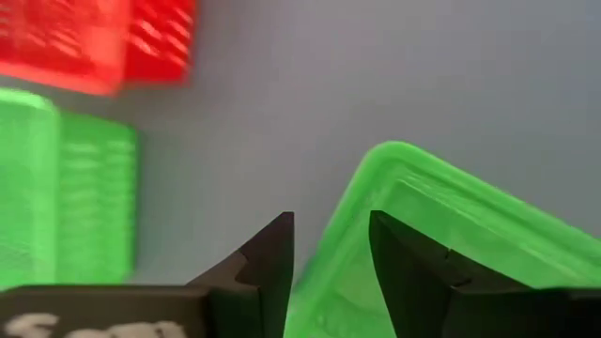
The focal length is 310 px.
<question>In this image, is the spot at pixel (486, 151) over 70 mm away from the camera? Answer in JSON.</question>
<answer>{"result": true}</answer>
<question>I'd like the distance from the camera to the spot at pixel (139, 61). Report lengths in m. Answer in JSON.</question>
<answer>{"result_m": 0.129}</answer>
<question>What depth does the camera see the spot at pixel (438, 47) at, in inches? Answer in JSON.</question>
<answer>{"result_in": 4.9}</answer>
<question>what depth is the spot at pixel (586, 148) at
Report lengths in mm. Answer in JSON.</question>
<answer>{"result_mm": 114}</answer>
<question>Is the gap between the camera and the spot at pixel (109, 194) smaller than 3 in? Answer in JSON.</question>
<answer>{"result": false}</answer>
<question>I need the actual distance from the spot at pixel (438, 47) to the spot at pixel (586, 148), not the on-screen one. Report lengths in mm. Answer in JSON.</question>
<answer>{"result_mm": 67}</answer>
